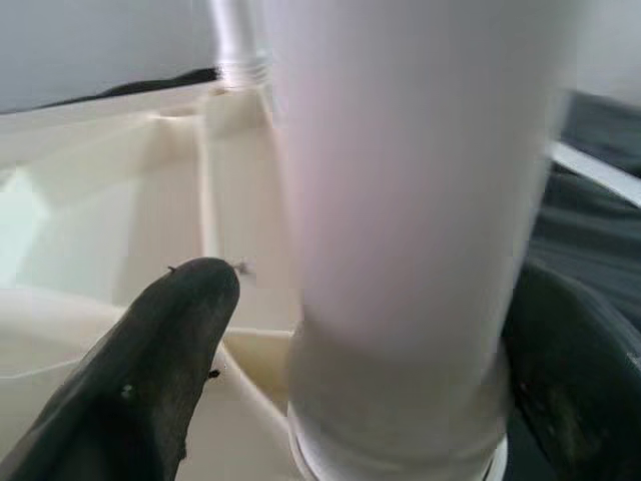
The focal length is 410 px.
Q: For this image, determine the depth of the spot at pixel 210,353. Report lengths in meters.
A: 0.079
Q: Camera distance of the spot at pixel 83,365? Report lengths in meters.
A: 0.061
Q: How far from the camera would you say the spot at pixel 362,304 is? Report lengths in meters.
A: 0.063
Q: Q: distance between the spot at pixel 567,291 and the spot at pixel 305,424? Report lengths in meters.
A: 0.053
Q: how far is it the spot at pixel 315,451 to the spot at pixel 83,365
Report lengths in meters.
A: 0.044
